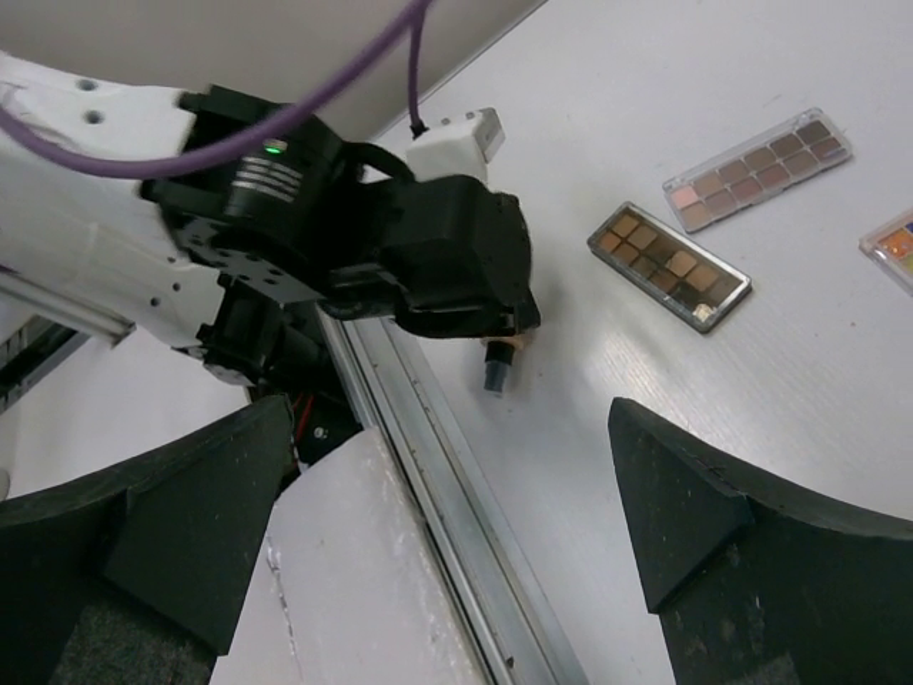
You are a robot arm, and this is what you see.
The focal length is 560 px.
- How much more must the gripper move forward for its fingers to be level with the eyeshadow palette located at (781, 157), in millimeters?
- 312 mm
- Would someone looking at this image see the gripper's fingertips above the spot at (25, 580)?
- Yes
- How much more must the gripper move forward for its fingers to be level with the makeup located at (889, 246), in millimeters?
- 213 mm
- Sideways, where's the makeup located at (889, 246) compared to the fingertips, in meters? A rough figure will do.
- 0.29 m to the right
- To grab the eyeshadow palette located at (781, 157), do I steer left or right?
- Right
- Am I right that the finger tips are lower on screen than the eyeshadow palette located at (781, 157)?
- Yes
